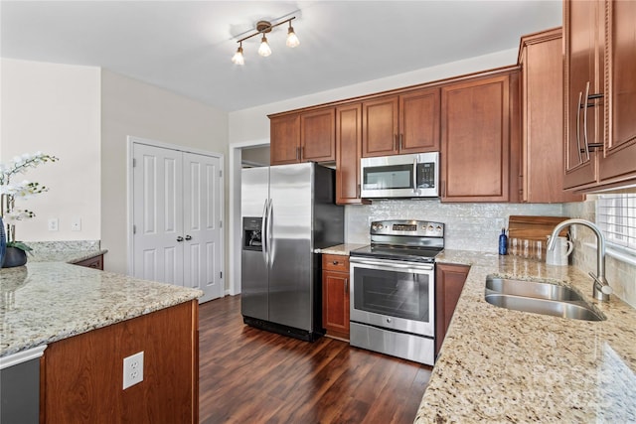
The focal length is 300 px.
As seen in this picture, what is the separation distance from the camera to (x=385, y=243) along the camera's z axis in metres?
3.14

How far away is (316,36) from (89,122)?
2400mm

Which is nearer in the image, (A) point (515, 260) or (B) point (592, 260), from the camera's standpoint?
(B) point (592, 260)

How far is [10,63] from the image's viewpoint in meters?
2.76

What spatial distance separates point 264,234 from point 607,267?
8.40 ft

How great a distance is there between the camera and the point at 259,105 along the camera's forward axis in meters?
4.11

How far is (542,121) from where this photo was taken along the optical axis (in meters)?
1.88

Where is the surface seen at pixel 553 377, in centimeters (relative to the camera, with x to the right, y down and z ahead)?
(55, 39, 70)

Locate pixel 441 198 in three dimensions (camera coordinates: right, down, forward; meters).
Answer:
(1.09, -0.12, 2.63)

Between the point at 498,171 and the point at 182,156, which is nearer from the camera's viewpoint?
the point at 498,171

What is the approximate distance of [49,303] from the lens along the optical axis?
1.13 m

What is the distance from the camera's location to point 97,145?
2994 mm

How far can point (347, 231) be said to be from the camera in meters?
3.43

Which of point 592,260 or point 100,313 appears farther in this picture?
point 592,260

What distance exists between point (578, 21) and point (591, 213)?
1237mm

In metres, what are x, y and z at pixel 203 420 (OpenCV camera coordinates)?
(-0.70, 1.27, 1.80)

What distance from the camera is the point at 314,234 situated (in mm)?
2896

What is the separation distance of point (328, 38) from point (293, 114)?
3.43 feet

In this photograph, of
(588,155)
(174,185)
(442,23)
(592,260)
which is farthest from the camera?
(174,185)

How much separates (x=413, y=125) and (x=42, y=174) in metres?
3.51

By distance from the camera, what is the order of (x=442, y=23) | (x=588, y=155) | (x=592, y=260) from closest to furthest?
(x=588, y=155) < (x=592, y=260) < (x=442, y=23)

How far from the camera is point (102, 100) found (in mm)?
3016

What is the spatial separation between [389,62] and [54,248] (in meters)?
3.66
